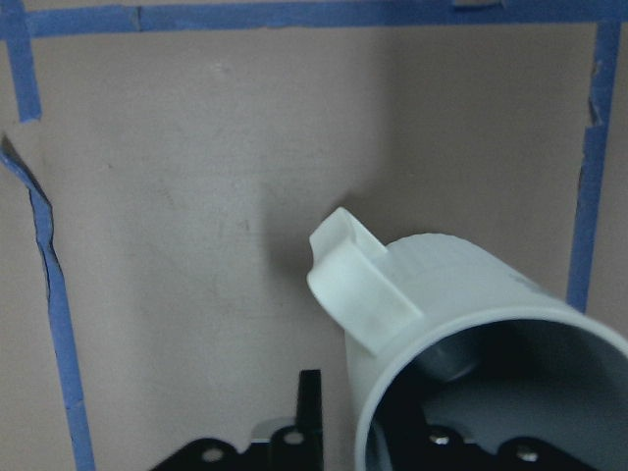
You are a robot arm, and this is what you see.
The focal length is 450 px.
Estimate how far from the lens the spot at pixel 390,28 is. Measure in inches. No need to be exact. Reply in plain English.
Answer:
7 inches, roughly.
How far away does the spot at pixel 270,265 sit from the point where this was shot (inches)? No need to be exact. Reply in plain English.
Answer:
Roughly 8 inches from the viewpoint.
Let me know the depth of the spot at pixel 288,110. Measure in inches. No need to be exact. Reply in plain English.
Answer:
Close to 8 inches.
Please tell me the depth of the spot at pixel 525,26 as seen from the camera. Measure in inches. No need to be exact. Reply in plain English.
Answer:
Depth: 7 inches.
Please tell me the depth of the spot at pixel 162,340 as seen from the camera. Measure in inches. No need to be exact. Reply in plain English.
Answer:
The camera is 9 inches from the spot at pixel 162,340.
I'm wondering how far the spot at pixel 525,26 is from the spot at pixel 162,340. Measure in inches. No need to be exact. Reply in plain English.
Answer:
I'd say 8 inches.
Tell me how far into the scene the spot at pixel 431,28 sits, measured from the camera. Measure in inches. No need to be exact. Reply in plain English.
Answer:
Somewhere near 7 inches.
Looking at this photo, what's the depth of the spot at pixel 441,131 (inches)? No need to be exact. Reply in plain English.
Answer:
Its depth is about 8 inches.
